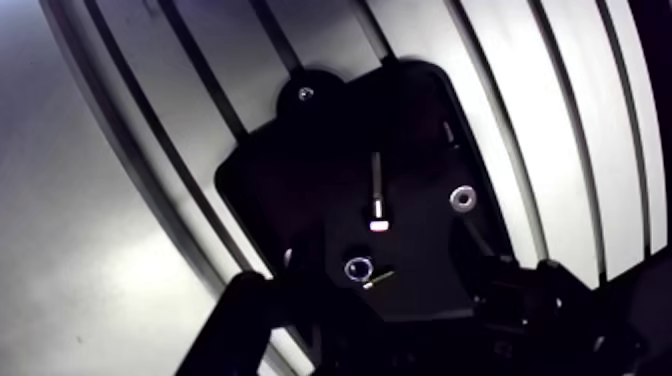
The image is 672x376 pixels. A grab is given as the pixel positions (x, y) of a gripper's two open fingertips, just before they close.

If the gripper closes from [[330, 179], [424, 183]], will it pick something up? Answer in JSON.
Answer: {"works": true}

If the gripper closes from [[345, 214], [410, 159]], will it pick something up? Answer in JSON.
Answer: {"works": false, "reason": "slips"}

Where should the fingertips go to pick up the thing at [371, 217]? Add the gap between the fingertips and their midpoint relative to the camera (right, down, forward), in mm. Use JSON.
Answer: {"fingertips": [[333, 190], [420, 184]], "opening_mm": 52, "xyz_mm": [33, -3, 229]}

